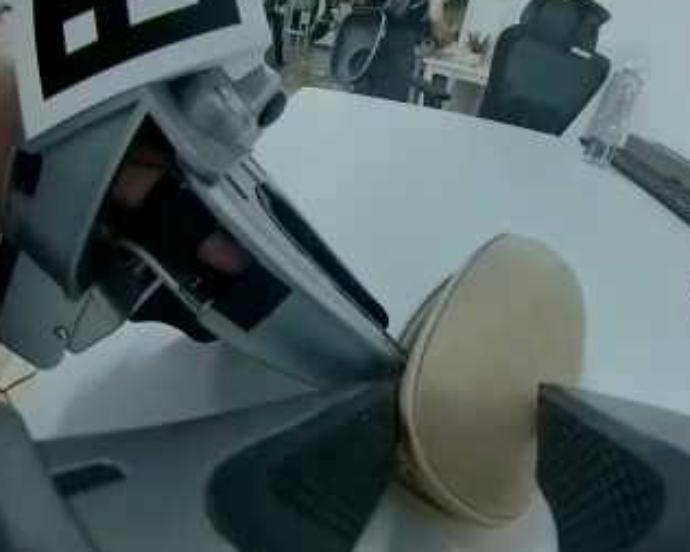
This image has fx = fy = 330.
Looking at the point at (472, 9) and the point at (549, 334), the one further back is the point at (472, 9).
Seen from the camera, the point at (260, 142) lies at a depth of 427 mm.
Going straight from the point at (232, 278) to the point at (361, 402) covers 53 mm.
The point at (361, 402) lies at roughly 91 mm from the camera.
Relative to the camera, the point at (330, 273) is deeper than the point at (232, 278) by 68 mm.
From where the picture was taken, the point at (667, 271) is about 256 mm away.
